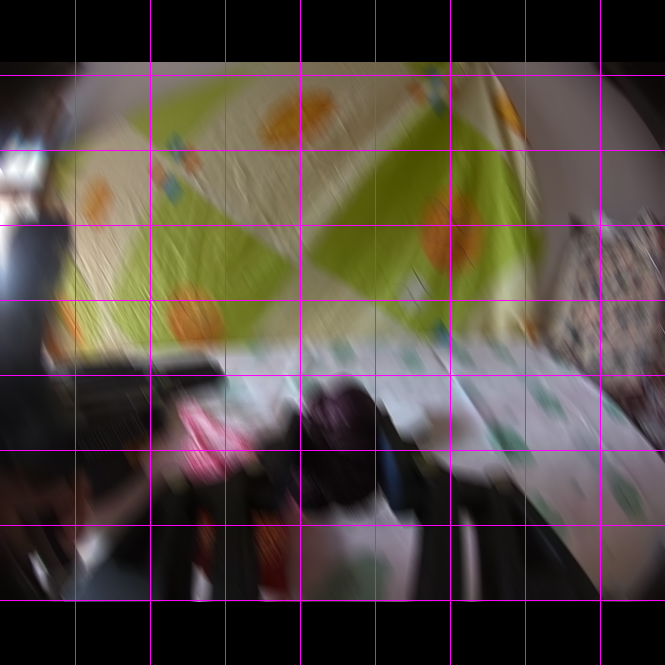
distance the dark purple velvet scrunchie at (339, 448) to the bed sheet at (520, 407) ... 0.285 metres.
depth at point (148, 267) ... 0.434 metres.
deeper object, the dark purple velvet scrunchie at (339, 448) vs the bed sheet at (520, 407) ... The bed sheet.
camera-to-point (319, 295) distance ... 0.484 metres.
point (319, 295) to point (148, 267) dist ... 0.395 metres.
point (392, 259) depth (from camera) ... 0.450 metres.
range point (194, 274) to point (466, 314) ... 0.557 metres.
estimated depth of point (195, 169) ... 0.359 metres.
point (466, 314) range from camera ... 0.471 metres.
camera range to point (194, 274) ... 0.445 metres.
